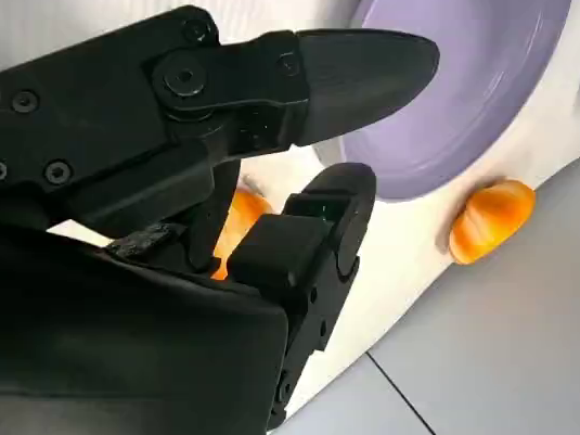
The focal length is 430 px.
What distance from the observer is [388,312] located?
45.6cm

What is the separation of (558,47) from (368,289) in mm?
254

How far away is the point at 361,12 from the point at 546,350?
406 mm

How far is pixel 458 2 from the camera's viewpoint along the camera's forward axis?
0.802ft

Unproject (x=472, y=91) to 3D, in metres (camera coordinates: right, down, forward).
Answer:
(0.127, -0.088, 0.293)

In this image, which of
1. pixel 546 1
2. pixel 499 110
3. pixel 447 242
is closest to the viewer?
pixel 546 1

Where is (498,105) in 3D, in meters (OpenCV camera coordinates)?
(0.152, -0.082, 0.306)

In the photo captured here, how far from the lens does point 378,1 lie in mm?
217

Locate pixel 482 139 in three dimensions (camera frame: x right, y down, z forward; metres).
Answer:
(0.143, -0.058, 0.312)

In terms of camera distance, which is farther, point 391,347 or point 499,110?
point 391,347

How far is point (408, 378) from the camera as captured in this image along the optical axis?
46.0 cm

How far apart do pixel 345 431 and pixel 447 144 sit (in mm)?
322

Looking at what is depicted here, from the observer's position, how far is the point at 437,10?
0.791 feet

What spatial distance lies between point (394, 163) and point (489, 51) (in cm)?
9.6

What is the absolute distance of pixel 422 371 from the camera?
1.503ft

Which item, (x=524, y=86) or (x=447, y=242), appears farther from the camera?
(x=447, y=242)

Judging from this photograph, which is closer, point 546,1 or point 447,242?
point 546,1

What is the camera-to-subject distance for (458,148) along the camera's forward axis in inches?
12.34

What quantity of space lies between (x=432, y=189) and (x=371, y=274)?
10.9cm

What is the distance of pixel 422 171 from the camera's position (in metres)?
0.307

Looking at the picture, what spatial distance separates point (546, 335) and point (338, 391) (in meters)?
0.228

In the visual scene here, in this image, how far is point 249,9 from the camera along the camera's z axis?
19.0cm

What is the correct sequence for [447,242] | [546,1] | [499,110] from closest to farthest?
[546,1], [499,110], [447,242]
